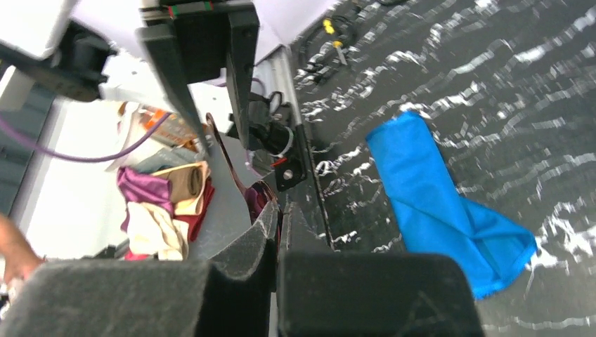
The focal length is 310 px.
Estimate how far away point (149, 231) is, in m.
0.73
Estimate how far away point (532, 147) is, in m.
0.35
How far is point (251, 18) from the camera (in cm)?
22.4
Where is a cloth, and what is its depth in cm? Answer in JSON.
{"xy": [450, 227], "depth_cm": 35.5}
